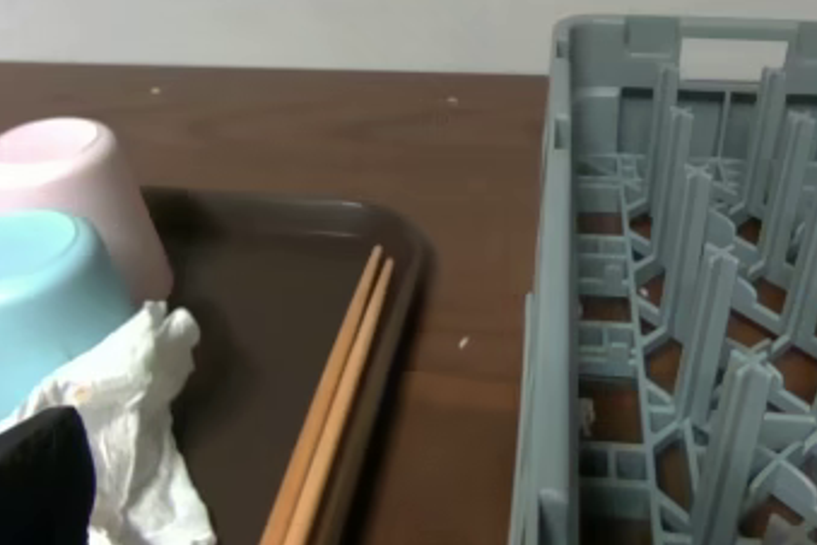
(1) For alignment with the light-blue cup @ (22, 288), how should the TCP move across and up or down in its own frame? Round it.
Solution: left 15cm / down 6cm
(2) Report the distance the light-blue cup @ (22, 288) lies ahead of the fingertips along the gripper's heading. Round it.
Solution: 14cm
